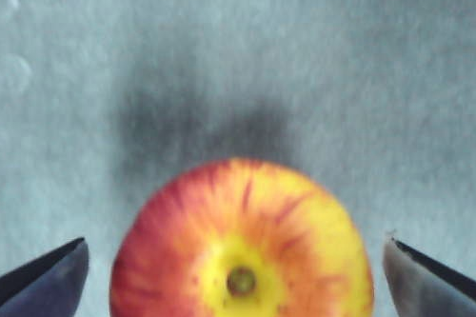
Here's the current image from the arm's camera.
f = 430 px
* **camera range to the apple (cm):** 10.8
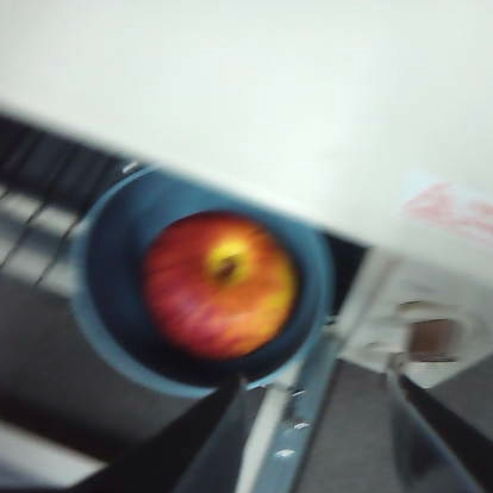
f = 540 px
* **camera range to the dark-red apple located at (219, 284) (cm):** 24.3
